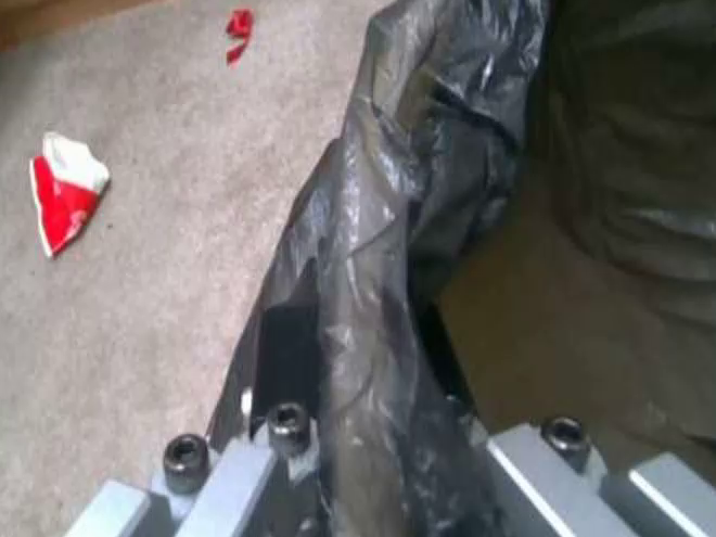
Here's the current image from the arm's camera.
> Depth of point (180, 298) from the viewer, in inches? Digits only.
24.7
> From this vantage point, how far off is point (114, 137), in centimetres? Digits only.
81.3
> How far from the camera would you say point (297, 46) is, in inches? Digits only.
34.0
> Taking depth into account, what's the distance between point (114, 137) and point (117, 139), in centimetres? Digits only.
1.0
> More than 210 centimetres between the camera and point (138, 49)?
no
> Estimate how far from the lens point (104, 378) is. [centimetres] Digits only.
58.3
